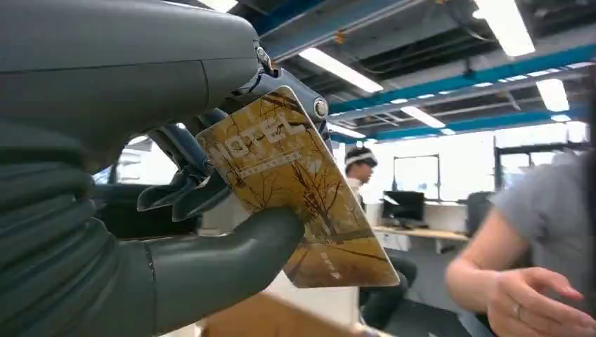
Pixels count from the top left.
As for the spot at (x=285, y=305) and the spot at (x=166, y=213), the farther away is the spot at (x=166, y=213).
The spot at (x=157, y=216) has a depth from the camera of 663 millimetres.
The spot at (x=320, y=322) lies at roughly 176 millimetres from the camera.
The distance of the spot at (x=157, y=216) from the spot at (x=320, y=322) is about 581 millimetres.
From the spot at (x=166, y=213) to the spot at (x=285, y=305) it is 555 millimetres.
